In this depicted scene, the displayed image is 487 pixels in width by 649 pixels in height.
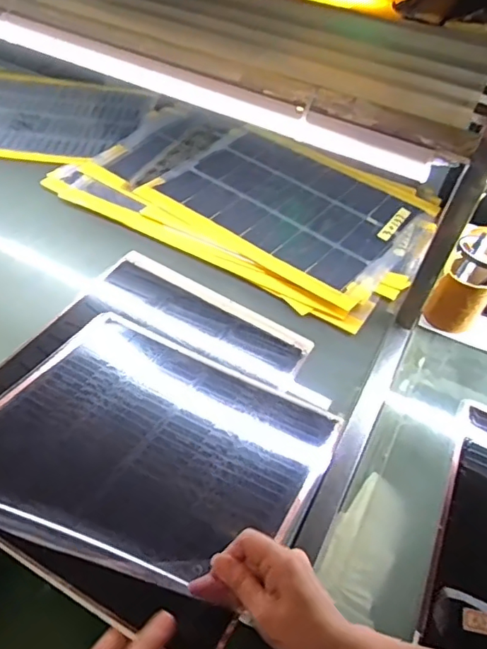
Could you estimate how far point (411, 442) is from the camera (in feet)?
2.425

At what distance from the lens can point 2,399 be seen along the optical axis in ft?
2.212

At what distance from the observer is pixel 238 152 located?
1.192 metres

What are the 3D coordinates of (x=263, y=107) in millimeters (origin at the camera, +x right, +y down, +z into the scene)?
(27, -300, 725)

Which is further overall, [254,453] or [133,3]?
[133,3]

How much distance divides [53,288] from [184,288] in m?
0.242

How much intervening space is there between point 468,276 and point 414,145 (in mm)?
274

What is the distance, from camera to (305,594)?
417 mm

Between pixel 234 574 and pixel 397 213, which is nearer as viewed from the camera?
pixel 234 574

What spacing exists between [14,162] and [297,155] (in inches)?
24.44

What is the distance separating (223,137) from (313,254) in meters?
0.447

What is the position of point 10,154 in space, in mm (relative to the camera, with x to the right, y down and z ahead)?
(-501, -366, 1097)

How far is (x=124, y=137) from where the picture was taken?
1.159 metres

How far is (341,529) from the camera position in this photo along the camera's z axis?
64.2 centimetres

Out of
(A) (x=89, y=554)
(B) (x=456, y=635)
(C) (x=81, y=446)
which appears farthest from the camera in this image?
(C) (x=81, y=446)

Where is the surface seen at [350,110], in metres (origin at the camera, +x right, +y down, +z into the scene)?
(0.137, -0.276, 0.685)

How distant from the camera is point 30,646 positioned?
3.976 feet

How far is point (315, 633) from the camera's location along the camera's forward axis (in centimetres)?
40.3

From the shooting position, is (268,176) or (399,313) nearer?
(399,313)

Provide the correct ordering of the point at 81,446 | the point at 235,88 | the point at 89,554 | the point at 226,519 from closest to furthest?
the point at 89,554 → the point at 226,519 → the point at 81,446 → the point at 235,88

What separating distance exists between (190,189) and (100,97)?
45.2cm

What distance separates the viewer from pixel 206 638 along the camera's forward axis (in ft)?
1.805

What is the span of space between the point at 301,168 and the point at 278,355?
0.497m
